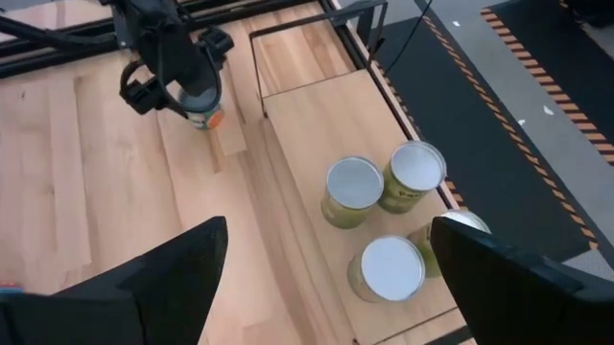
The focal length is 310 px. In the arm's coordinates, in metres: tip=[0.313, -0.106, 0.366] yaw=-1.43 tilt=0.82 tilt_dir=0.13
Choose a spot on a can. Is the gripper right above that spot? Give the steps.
Can: pixel (414, 172)
Where the gripper would land: (309, 306)
Error right in the picture: about 0.125 m
Error up in the picture: about 0.142 m
Picture right, in the arm's axes = (cos(yaw), sin(yaw)) = (cos(-1.43), sin(-1.43)) = (0.140, -0.990)
Picture up, in the arm's axes = (-sin(yaw), cos(yaw)) = (0.990, 0.140)
Move = error right * picture right + error up * picture up = 0.125 * (0.140, -0.990) + 0.142 * (0.990, 0.140) = (0.158, -0.104) m
Target = tip + move = (0.313, -0.106) + (0.158, -0.104) = (0.471, -0.210) m
Distance to move = sqrt(0.158^2 + (-0.104)^2) = 0.189 m
Lined up (within 0.02 m)? 0.189 >= 0.02, so no
